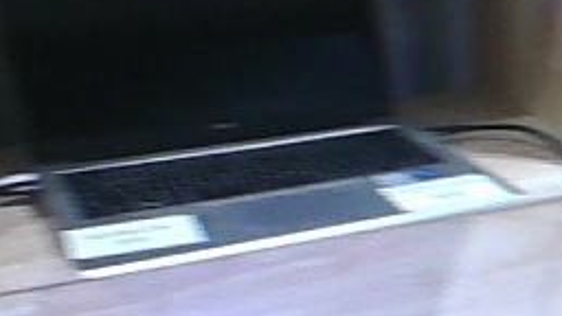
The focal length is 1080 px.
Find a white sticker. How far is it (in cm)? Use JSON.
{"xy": [178, 231], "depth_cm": 72.0}
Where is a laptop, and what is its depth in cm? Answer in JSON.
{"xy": [194, 36], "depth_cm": 89.3}
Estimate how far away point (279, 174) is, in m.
0.819
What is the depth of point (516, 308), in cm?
87.0
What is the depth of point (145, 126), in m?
0.878
